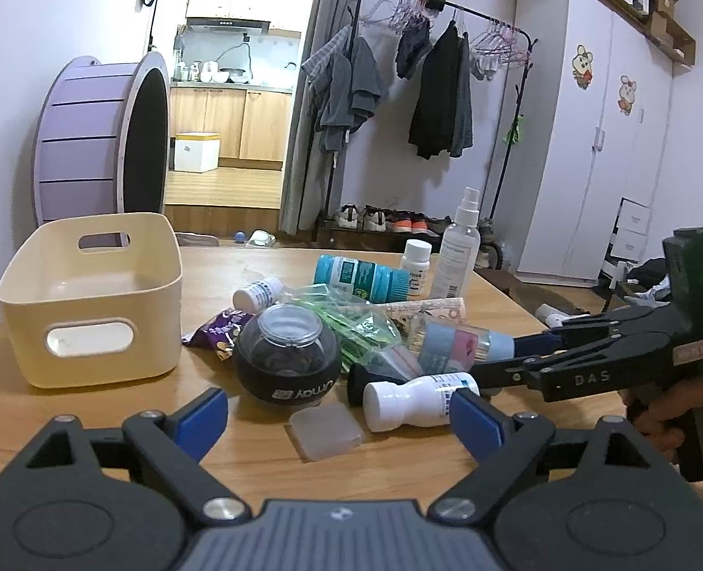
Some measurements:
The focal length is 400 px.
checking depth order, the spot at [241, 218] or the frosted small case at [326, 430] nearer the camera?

Of the two, the spot at [241, 218] and the frosted small case at [326, 430], the one nearest the camera is the frosted small case at [326, 430].

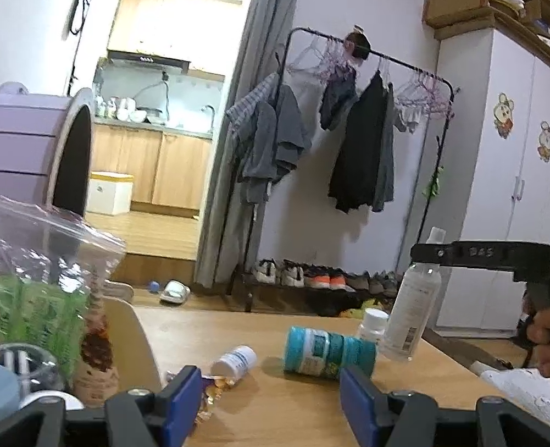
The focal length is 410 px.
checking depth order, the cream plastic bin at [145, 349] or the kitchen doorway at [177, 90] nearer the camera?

Of the two, the cream plastic bin at [145, 349] and the kitchen doorway at [177, 90], the one nearest the camera is the cream plastic bin.

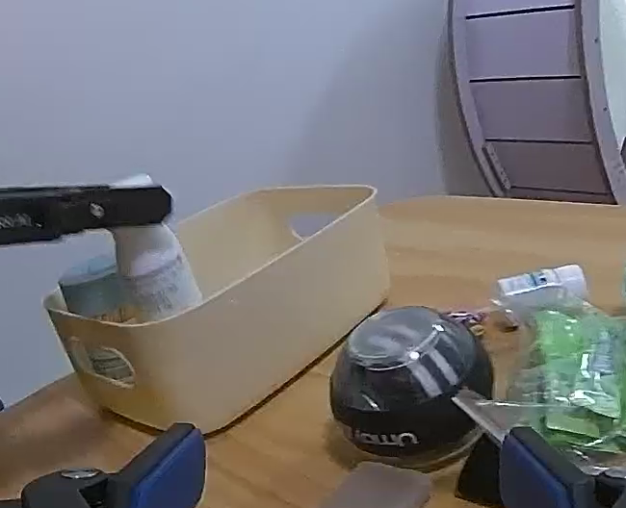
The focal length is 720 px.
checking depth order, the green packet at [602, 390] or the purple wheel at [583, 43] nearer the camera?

Of the two, the green packet at [602, 390] and the purple wheel at [583, 43], the one nearest the camera is the green packet.

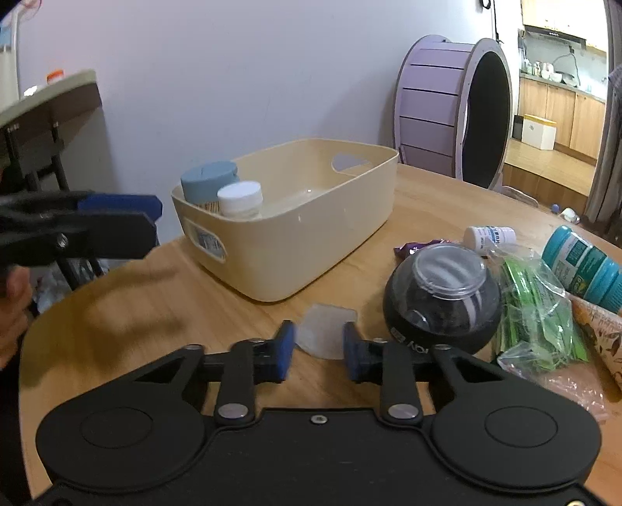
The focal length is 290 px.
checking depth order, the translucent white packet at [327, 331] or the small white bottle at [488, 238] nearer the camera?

Of the two, the translucent white packet at [327, 331] and the small white bottle at [488, 238], the one nearest the camera is the translucent white packet.

